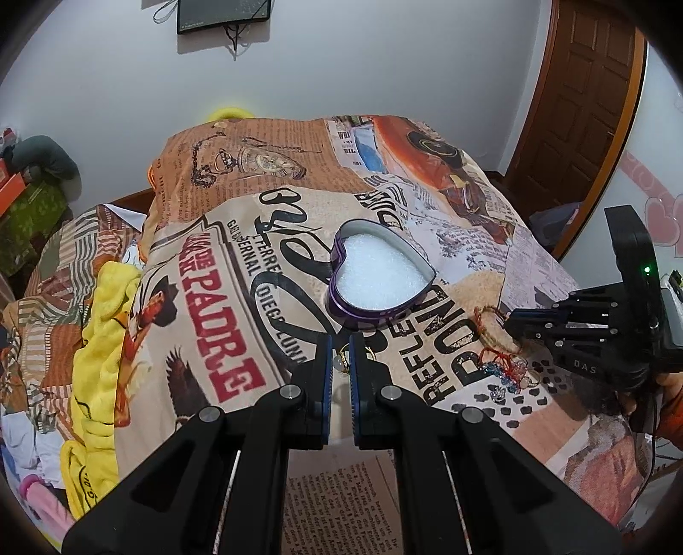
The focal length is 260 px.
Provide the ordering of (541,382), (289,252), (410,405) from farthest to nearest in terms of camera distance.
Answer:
(289,252), (541,382), (410,405)

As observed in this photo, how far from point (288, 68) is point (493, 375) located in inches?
52.87

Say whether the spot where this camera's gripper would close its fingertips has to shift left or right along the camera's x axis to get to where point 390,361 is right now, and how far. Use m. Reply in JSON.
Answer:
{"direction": "right", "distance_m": 0.040}

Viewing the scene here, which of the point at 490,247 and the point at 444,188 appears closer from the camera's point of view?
the point at 490,247

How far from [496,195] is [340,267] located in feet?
1.728

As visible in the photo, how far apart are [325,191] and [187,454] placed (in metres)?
0.372

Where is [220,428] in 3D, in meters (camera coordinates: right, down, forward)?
(-0.035, 0.044, 0.060)

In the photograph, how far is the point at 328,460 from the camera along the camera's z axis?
0.136m

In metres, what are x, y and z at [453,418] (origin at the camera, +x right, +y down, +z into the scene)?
(0.034, 0.043, 0.066)

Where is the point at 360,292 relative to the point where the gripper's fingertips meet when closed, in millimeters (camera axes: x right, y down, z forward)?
(16, -20, 94)

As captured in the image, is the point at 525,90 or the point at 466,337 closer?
the point at 466,337

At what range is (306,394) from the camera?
7.9 centimetres

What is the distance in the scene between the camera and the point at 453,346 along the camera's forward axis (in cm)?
19.5

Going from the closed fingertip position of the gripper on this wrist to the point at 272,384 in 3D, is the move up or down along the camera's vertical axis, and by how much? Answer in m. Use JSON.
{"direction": "down", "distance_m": 0.045}

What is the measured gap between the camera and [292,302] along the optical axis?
0.232m

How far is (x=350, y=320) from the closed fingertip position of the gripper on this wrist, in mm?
86

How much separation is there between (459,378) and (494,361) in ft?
0.118

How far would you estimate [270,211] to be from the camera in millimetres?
318

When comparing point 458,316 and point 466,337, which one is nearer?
point 466,337

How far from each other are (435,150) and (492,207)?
0.213 metres

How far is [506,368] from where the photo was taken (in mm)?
173

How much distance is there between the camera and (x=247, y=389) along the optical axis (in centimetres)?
16.2

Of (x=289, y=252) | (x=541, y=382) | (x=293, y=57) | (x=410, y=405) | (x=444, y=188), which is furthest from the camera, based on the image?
(x=293, y=57)

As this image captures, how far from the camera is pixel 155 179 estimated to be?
0.390m

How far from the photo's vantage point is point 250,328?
203 millimetres

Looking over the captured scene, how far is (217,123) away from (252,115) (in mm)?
696

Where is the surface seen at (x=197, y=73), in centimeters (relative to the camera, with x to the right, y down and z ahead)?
(-64.7, -90.2, 77.3)
